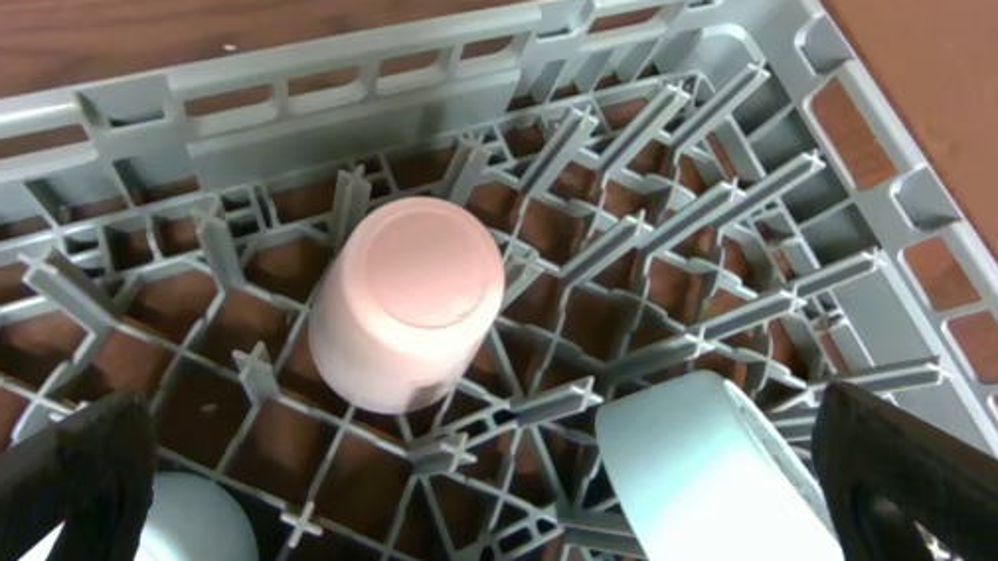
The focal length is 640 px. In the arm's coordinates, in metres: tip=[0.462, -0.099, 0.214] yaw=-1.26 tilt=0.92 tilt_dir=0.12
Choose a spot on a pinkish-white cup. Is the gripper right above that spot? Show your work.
Pinkish-white cup: pixel (410, 299)
Where the gripper would land: (373, 497)
Gap right in the image ≈ -0.001 m
Gap up in the image ≈ 0.057 m
Image right, in the arm's axes = (cos(yaw), sin(yaw)) = (cos(-1.26), sin(-1.26)) = (0.306, -0.952)
Image up, in the arm's axes = (-sin(yaw), cos(yaw)) = (0.952, 0.306)
Move = gap right × image right + gap up × image up = -0.001 × (0.306, -0.952) + 0.057 × (0.952, 0.306) = (0.054, 0.018) m
New position = tip + move = (0.462, -0.099) + (0.054, 0.018) = (0.516, -0.081) m
Length of the move = √(0.054² + 0.018²) = 0.057 m
Lined up (within 0.02 m)? 0.057 ≥ 0.02, so no
